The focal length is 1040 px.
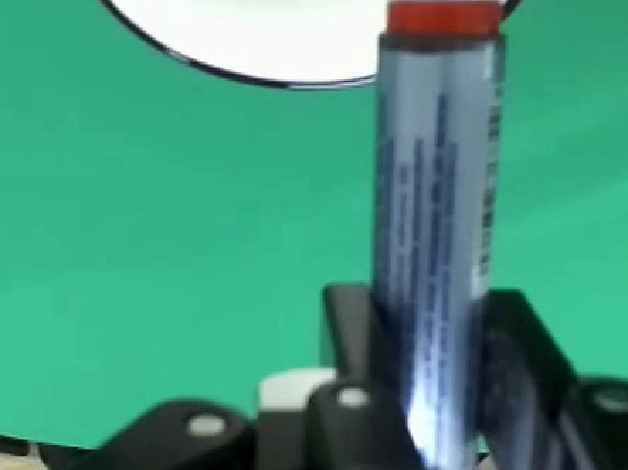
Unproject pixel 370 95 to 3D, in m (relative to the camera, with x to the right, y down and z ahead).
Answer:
(0.020, -0.050, 0.375)

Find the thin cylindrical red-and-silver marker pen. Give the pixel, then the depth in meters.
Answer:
(438, 177), 0.148 meters

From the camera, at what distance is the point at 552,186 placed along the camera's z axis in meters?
0.429

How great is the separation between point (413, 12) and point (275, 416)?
5.9cm

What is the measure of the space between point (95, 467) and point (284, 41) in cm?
14.3

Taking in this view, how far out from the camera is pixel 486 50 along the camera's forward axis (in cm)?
14.3

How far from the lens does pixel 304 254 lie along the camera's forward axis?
476mm

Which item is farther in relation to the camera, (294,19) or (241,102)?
(241,102)

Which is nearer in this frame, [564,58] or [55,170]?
[564,58]

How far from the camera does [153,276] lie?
1.641 ft

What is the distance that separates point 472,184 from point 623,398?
0.036 m

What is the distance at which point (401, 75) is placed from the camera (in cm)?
14.4

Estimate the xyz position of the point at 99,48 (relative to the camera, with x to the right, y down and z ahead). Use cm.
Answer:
(-7.5, -6.5, 35.9)

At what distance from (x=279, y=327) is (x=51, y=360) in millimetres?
146

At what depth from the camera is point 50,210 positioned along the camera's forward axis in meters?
0.450

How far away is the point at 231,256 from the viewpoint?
1.578 feet

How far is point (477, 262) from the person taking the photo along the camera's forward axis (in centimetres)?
15.4

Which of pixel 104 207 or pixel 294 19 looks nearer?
pixel 294 19
